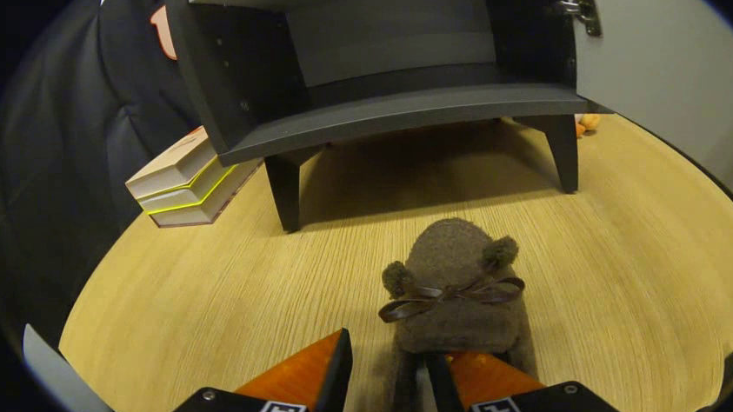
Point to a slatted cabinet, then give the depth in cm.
This photo doesn't show any slatted cabinet.
In terms of distance to the camera, which is greater: point (x=339, y=276) or point (x=573, y=337)?
point (x=339, y=276)
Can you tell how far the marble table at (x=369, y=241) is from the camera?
I can't tell, because I don't see any marble table.
